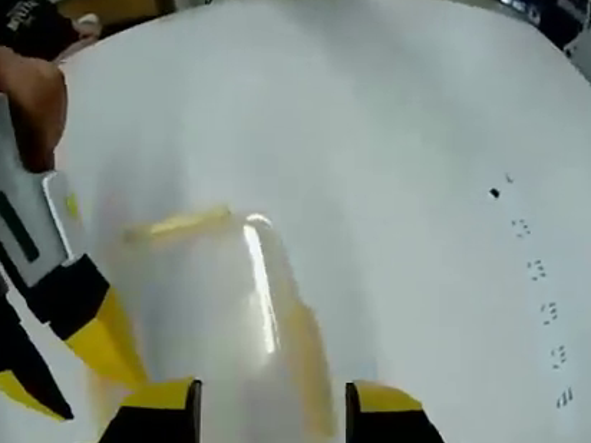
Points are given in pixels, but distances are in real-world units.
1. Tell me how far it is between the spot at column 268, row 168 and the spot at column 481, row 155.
Roughly 22.1 cm
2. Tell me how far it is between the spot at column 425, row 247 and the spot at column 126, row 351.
Roughly 21.5 cm
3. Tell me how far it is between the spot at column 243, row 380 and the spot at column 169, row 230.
Roughly 13.4 cm
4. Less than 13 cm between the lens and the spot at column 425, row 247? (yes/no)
No
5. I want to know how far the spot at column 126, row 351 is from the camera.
Roughly 9.4 cm
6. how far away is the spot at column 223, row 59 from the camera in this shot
Roughly 35.0 cm
